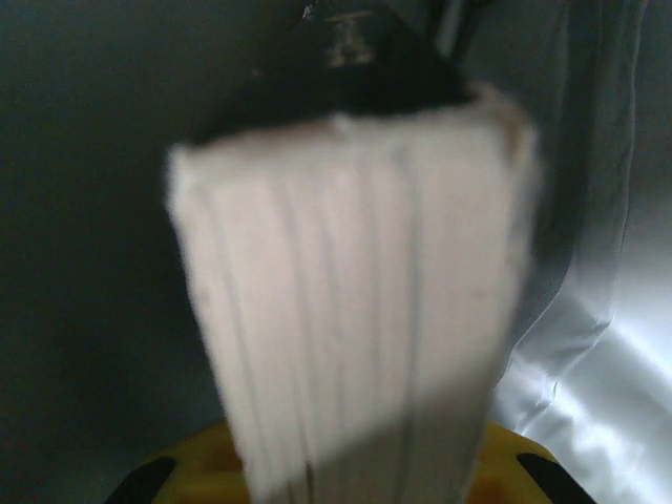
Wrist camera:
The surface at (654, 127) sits 16.5 centimetres from the camera.
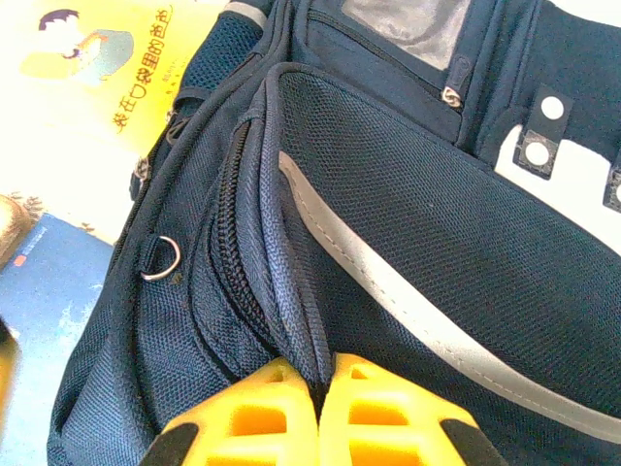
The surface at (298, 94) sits 14.7 centimetres from the camera.
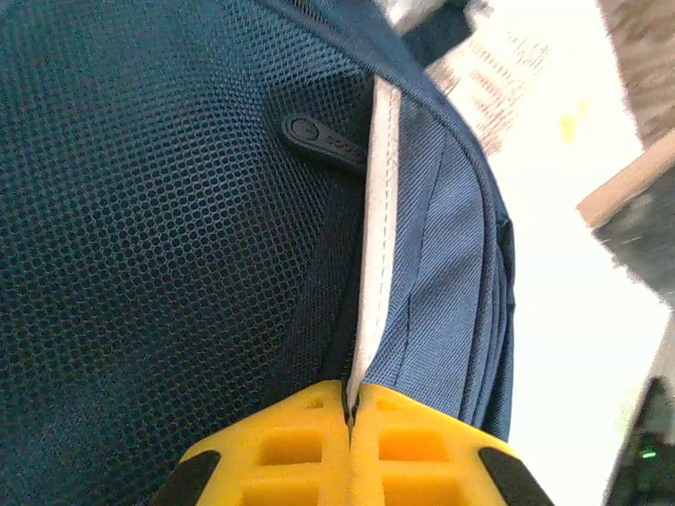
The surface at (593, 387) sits 38.6 centimetres from the camera.
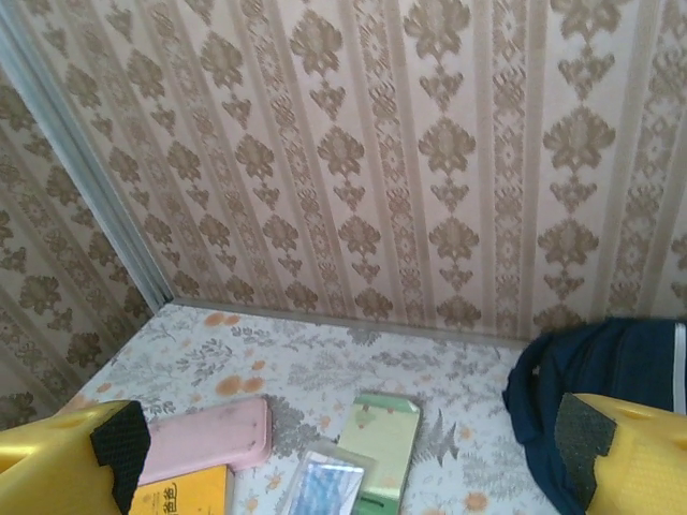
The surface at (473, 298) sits 62.7 centimetres from the camera.
